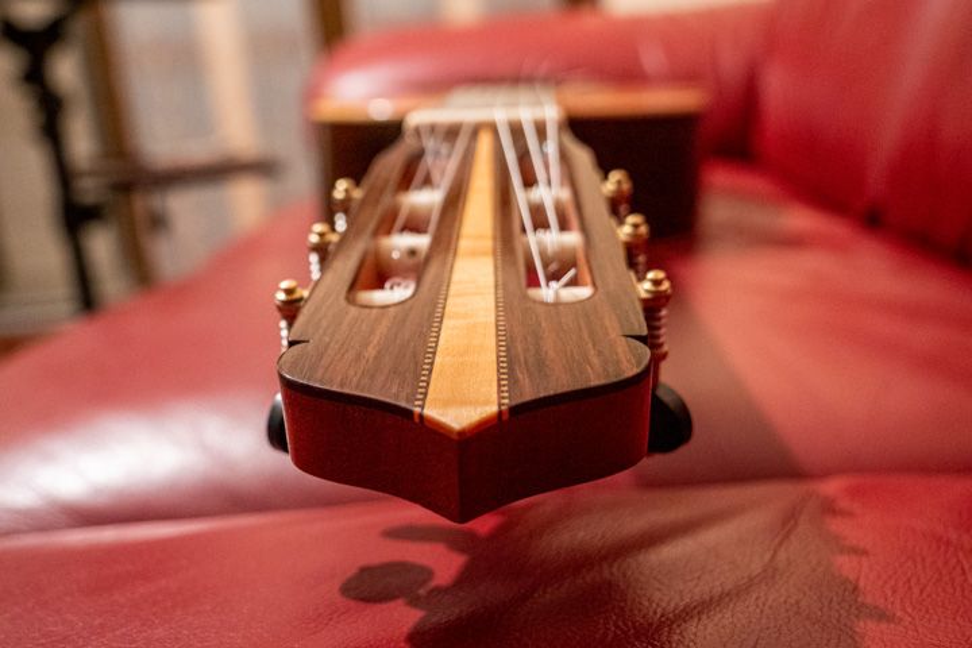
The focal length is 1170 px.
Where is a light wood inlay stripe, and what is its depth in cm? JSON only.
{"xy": [469, 315], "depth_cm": 25.4}
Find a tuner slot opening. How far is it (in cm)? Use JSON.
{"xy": [408, 222], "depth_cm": 34.4}
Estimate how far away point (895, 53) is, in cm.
48.8
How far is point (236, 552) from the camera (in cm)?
30.7
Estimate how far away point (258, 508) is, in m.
0.343
